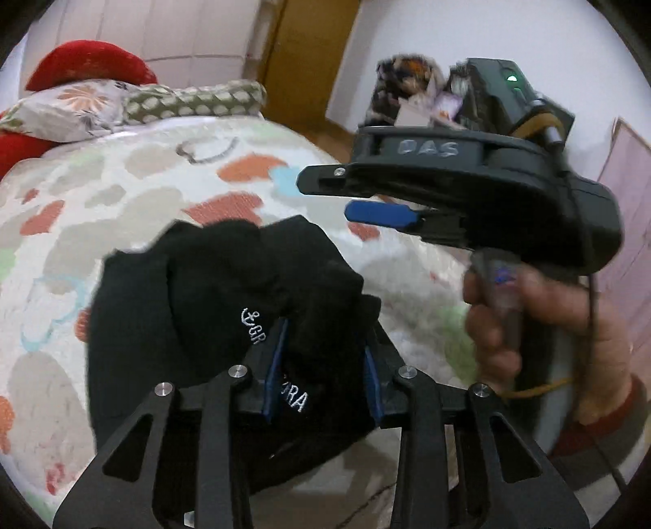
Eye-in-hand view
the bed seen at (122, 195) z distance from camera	0.250 metres
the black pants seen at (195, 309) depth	0.135 metres
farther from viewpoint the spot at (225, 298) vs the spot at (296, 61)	the spot at (296, 61)
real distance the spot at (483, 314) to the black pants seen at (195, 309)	0.157 metres
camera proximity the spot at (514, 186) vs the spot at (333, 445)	the spot at (514, 186)
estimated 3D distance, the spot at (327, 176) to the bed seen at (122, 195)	0.302 metres
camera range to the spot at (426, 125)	1.270 metres
